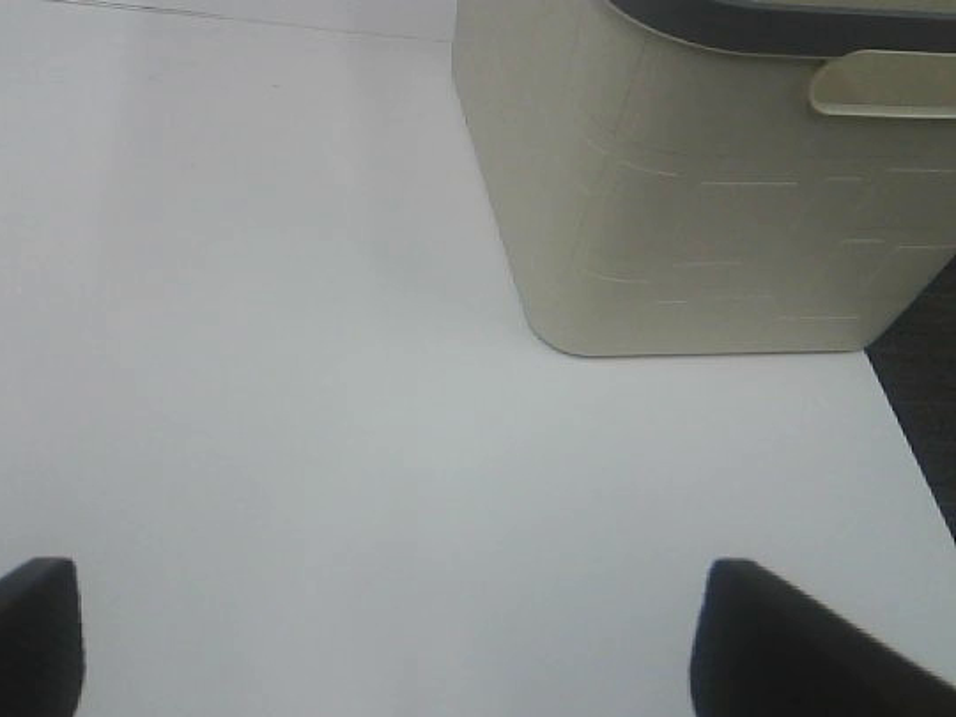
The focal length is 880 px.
Please give the horizontal and the vertical move that line up the jaws with the beige bin seen at (x=721, y=176). (in centimeters) Return JSON. Count right and up as positive. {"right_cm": 14.6, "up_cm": 2.4}
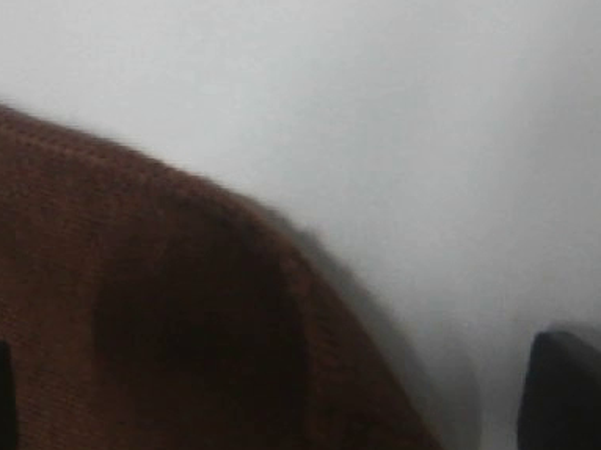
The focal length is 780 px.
Please give the horizontal and the vertical move that line up the jaws with the brown towel seen at (x=223, y=441). (in centimeters) Return JSON. Positive means right and up. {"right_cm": -0.7, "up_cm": -0.9}
